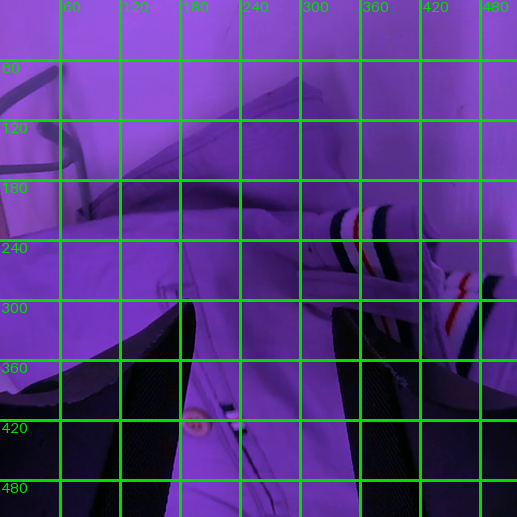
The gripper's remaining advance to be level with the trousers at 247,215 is 3.6 cm.
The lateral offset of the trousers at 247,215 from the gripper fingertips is 0.6 cm to the left.
